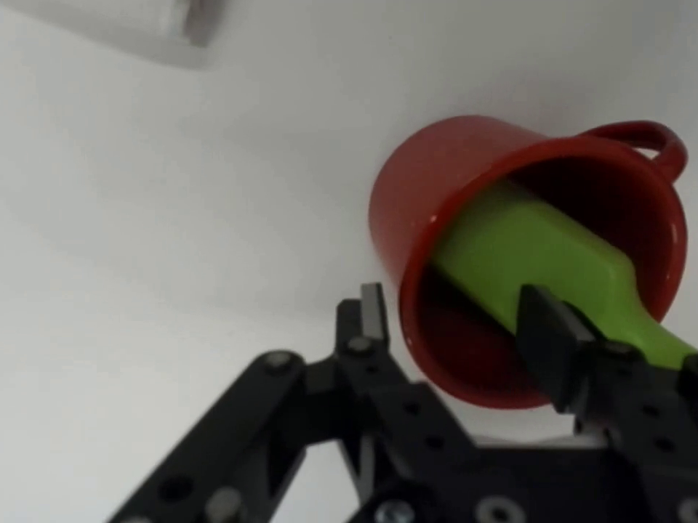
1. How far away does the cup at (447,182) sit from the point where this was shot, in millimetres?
The cup at (447,182) sits about 151 mm away.
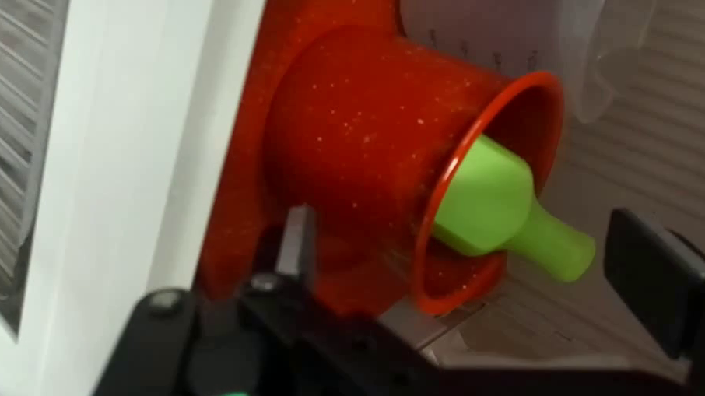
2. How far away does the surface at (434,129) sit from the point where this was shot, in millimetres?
The surface at (434,129) sits about 179 mm away.
